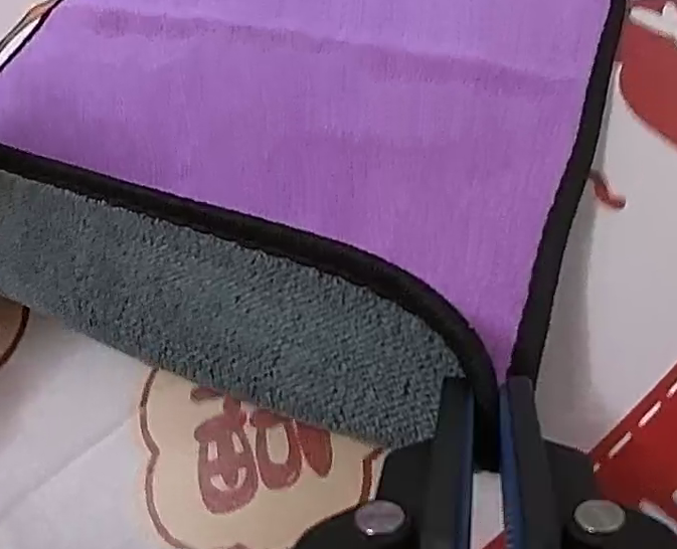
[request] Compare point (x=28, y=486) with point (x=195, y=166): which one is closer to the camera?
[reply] point (x=28, y=486)
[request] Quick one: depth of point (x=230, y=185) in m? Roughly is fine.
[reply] approximately 0.22 metres
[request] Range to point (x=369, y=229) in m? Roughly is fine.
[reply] approximately 0.20 metres
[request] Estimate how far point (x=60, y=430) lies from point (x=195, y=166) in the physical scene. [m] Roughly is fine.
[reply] approximately 0.11 metres
